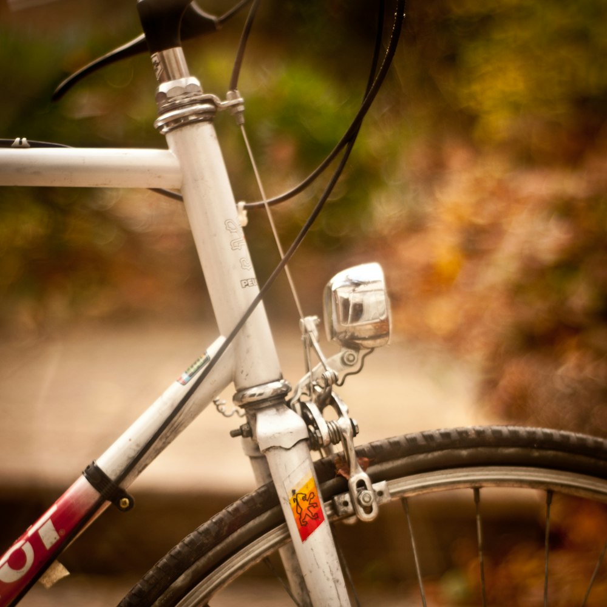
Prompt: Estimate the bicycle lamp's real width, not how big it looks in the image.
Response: approximately 4.7 centimeters

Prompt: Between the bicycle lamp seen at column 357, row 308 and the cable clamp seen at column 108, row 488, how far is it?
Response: approximately 22.3 centimeters

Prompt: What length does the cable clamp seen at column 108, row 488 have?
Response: approximately 4.4 centimeters

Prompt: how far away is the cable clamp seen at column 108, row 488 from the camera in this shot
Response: approximately 64.5 centimeters

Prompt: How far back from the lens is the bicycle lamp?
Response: approximately 64.0 centimeters

